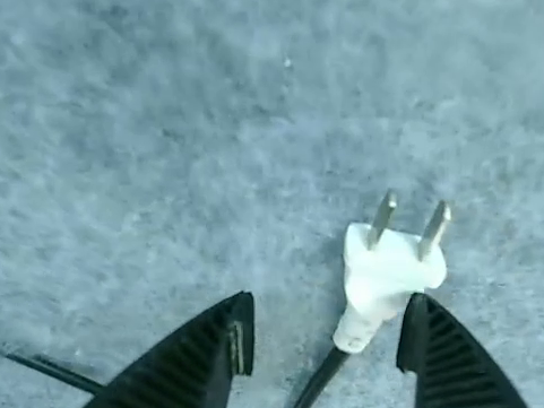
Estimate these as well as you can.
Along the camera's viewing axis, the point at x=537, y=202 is 5 in out.
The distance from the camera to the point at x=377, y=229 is 5 in.
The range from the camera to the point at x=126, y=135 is 5 in.
